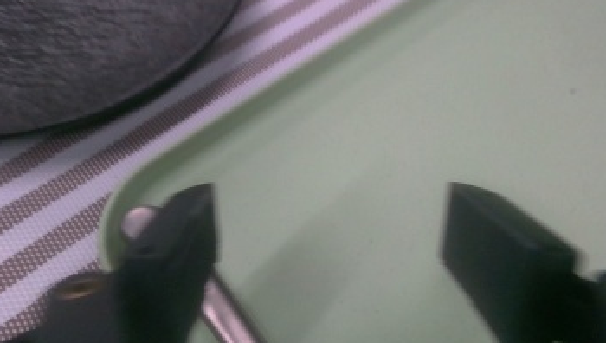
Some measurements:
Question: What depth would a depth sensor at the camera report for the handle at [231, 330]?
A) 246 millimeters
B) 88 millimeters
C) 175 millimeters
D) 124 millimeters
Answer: D)

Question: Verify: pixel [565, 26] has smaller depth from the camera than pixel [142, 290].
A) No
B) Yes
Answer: A)

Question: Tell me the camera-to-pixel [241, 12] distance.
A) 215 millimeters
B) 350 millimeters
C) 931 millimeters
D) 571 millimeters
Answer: A)

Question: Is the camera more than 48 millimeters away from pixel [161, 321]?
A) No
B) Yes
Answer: B)

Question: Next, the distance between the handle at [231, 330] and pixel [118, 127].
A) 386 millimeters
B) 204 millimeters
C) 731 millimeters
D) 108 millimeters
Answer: D)

